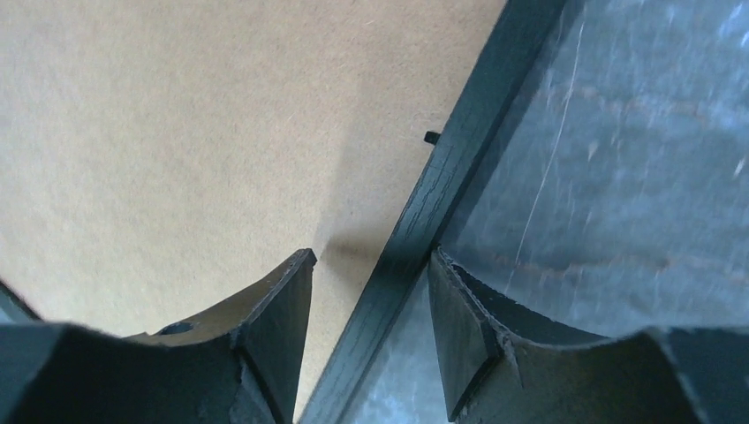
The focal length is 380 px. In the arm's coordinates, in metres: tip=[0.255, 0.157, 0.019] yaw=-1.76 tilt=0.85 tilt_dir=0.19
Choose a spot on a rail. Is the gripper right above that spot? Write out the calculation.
Rail: at (438, 190)
Going straight down, the gripper lands at: (376, 251)
Gap right in the image ~ 0.026 m
Gap up in the image ~ 0.025 m
Image right, in the arm's axes = (cos(yaw), sin(yaw)) = (cos(-1.76), sin(-1.76)) = (-0.188, -0.982)
Image up, in the arm's axes = (-sin(yaw), cos(yaw)) = (0.982, -0.188)
Move = gap right * image right + gap up * image up = 0.026 * (-0.188, -0.982) + 0.025 * (0.982, -0.188) = (0.020, -0.030) m
Target = tip + move = (0.255, 0.157) + (0.020, -0.030) = (0.275, 0.127) m
Distance to move = sqrt(0.020**2 + (-0.030)**2) = 0.036 m
Lined up (within 0.02 m)? 0.036 >= 0.02, so no
